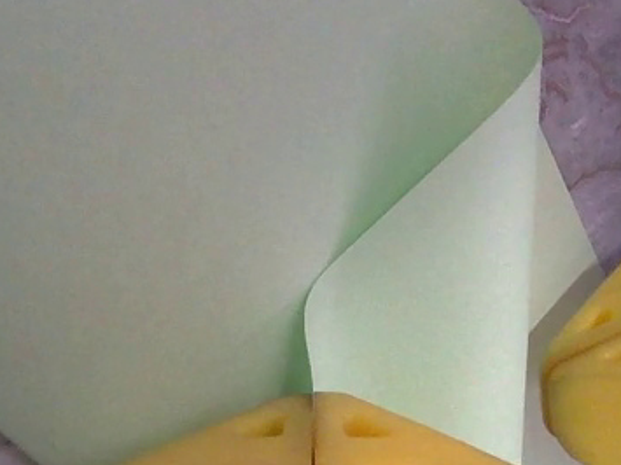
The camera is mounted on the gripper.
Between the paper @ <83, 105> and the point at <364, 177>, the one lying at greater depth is the point at <364, 177>.
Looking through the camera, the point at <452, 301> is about one hundred seventeen millimetres away.
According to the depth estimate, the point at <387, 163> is one hundred seven millimetres from the camera.
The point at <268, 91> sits ninety-one millimetres from the camera.
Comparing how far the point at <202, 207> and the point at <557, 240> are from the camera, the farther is the point at <557, 240>.
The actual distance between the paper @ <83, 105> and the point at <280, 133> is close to twenty-eight millimetres.
